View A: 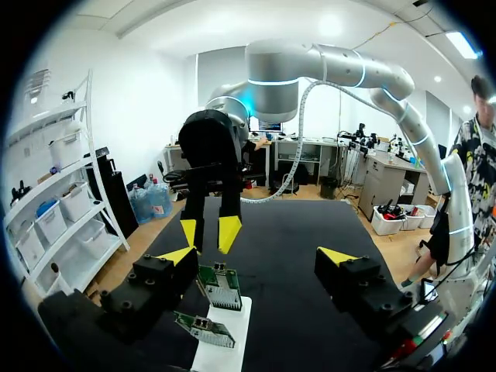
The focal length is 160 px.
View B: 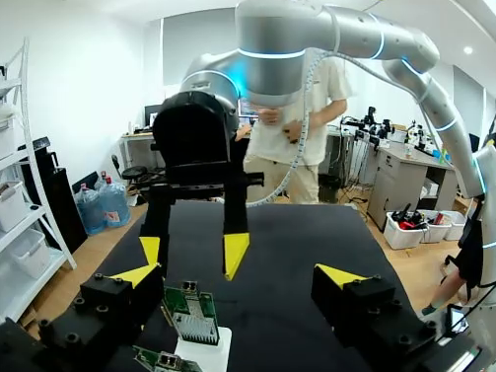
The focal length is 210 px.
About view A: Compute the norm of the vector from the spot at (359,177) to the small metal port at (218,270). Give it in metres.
Approx. 2.51 m.
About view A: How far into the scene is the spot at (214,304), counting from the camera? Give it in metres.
Approx. 0.24 m.
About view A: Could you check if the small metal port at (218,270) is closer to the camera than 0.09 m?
No.
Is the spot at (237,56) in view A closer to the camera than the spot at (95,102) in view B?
No.
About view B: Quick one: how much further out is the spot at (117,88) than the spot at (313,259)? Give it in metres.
Approx. 1.80 m.
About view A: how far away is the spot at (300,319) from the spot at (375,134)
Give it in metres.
Approx. 2.22 m.
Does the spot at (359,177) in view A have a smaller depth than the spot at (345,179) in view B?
Yes.
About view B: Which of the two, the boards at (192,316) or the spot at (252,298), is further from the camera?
The spot at (252,298).
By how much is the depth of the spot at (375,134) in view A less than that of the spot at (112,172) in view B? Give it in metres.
0.76 m.
